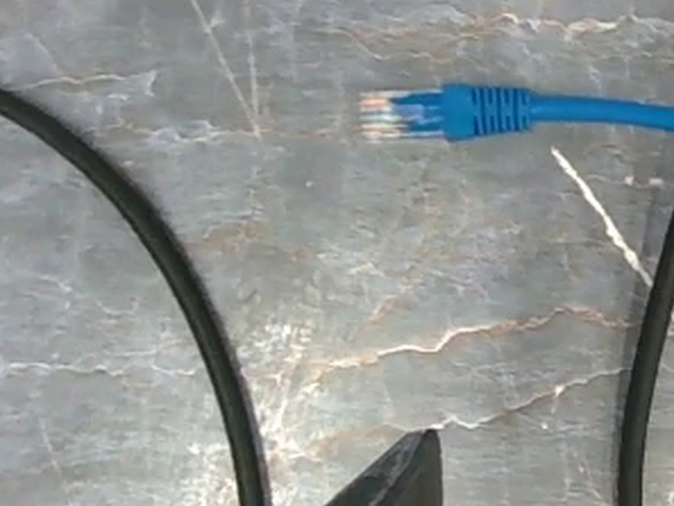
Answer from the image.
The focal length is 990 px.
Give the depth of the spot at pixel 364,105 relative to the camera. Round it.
26 cm or so.
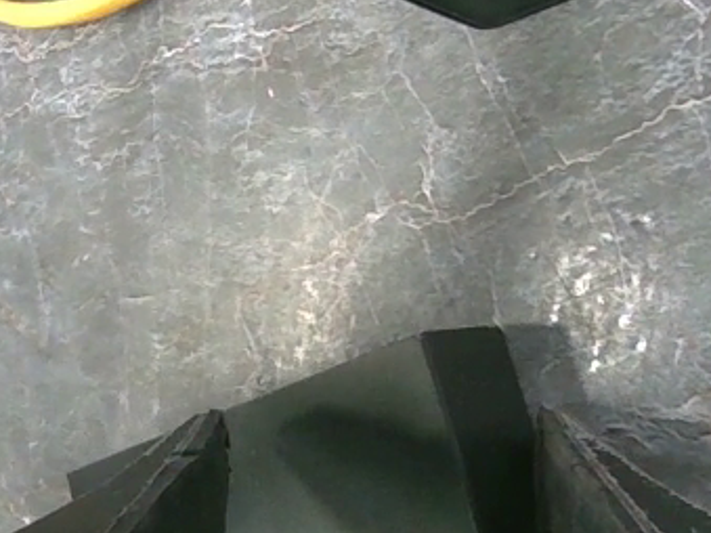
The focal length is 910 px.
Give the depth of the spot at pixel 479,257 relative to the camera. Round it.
16 cm or so.
